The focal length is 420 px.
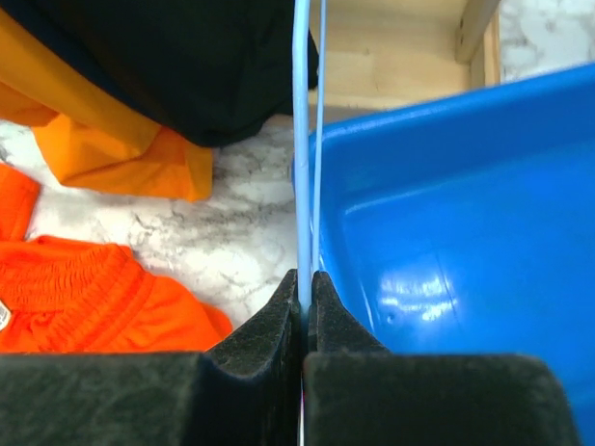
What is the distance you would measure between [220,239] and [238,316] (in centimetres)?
8.2

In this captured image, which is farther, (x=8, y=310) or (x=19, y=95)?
(x=8, y=310)

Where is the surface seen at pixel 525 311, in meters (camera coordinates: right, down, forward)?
(0.223, 0.087, 0.393)

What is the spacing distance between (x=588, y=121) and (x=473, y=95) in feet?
0.515

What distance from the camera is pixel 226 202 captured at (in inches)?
17.78

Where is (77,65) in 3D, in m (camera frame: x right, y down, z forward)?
(-0.125, -0.090, 0.246)

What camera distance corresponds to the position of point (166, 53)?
25.4 cm

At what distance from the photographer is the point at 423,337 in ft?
1.296

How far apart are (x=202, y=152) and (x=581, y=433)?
415 mm

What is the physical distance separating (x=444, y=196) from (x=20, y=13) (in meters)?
0.369

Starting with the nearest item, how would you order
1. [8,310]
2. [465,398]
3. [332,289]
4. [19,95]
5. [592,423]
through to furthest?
[465,398] < [332,289] < [19,95] < [592,423] < [8,310]

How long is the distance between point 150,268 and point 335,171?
0.711 ft

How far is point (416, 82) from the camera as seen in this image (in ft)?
1.533

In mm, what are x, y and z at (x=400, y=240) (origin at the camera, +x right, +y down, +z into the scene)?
(106, 18, 422)

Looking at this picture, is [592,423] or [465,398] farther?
[592,423]

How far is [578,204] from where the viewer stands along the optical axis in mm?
416

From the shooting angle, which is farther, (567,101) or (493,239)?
(493,239)

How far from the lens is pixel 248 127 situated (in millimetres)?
373

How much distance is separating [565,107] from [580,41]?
0.193m

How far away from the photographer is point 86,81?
0.266 m

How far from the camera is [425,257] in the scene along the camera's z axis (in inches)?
16.36

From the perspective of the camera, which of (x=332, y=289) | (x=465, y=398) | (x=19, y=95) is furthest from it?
(x=19, y=95)

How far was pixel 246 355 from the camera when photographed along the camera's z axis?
7.8 cm
